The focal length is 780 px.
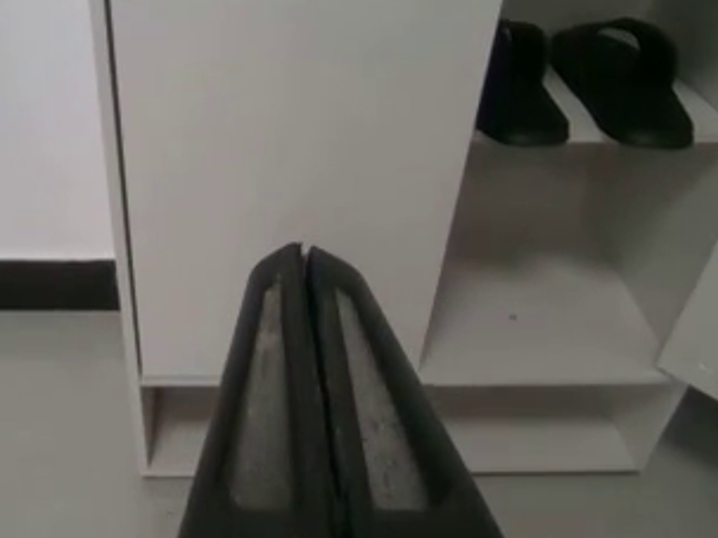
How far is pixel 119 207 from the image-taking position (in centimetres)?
49.3

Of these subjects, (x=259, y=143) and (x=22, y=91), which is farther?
(x=22, y=91)

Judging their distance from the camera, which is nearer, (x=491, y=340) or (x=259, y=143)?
(x=259, y=143)

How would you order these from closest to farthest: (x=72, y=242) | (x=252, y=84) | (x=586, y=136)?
(x=252, y=84), (x=586, y=136), (x=72, y=242)

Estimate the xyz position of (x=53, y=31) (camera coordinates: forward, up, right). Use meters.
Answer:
(0.680, 0.214, -0.275)

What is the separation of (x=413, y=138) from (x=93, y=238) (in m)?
0.435

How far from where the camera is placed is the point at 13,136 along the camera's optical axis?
0.729m

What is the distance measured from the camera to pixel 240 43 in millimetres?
454

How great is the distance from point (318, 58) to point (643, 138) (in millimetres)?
261

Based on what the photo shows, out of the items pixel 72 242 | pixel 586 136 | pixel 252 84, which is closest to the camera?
pixel 252 84

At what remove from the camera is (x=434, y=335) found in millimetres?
713

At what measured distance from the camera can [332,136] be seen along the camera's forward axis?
1.647 feet

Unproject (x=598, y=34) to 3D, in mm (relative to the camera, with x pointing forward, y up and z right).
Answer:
(723, 202, 202)

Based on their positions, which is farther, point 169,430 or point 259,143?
point 169,430

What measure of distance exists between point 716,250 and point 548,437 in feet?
0.796

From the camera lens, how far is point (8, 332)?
0.804 meters

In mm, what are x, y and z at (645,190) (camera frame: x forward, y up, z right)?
(764, 70, 257)

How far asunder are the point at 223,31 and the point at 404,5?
0.341 ft

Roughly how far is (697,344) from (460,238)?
24.6cm

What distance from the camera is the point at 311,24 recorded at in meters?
0.456

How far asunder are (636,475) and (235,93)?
0.545 m

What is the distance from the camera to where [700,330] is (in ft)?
2.166

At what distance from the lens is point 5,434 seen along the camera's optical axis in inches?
27.89
